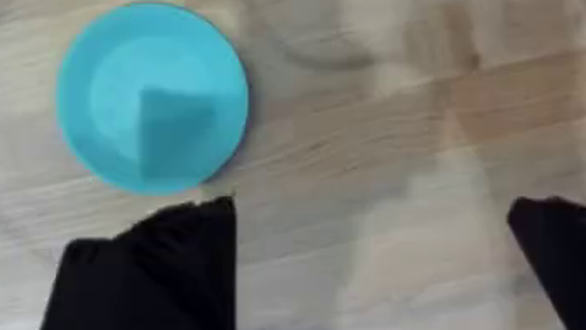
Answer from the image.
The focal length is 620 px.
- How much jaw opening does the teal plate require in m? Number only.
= 0.115
